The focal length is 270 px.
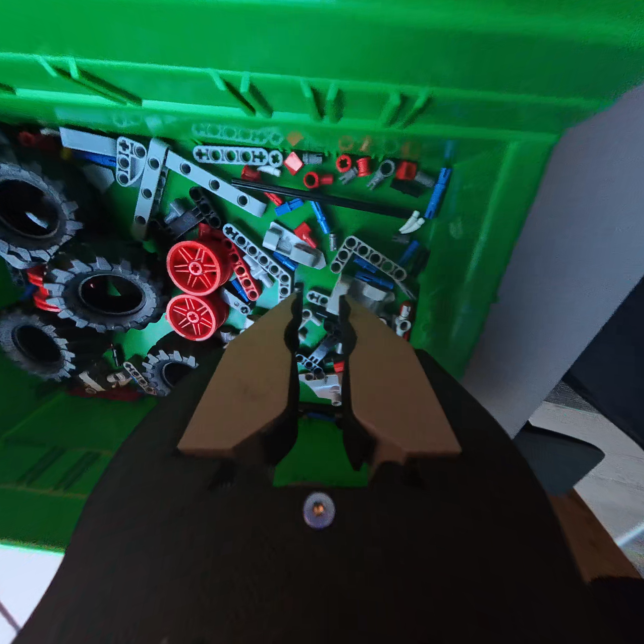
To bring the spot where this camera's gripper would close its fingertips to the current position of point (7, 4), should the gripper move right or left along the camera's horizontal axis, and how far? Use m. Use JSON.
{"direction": "left", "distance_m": 0.061}

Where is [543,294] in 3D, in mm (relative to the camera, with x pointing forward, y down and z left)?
(166, -17, -136)

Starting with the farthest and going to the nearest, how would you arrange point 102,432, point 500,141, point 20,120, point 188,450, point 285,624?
point 102,432, point 20,120, point 500,141, point 188,450, point 285,624

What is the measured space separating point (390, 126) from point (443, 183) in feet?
0.187

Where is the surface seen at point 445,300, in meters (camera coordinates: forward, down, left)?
(0.134, -0.011, -0.061)

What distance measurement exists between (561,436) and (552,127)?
379 millimetres

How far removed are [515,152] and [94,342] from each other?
0.245 m

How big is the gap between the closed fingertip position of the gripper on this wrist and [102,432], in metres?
0.188

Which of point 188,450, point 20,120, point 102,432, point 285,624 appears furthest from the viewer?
point 102,432

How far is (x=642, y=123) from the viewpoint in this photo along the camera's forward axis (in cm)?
12.8

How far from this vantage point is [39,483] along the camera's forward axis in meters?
0.162

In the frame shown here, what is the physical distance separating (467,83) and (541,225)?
12.3 cm

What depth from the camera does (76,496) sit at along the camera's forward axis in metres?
0.158

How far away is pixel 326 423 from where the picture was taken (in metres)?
0.216

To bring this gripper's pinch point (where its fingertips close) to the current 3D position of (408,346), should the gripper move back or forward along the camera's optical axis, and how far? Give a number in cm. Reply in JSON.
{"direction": "back", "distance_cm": 5.7}

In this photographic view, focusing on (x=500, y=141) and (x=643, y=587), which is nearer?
(x=500, y=141)

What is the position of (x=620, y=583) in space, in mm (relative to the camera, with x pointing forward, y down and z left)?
(206, 199, -228)

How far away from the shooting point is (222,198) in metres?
0.152

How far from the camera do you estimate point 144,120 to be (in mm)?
111

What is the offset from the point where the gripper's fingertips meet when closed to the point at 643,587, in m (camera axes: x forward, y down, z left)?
(0.049, 0.213, -0.240)

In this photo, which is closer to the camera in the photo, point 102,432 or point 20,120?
point 20,120

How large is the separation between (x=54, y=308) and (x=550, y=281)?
293 mm

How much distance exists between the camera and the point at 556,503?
1.999 feet

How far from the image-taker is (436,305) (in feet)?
0.471

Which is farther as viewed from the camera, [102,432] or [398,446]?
[102,432]

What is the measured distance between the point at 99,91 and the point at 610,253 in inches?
9.67

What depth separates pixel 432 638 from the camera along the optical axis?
1.46 inches
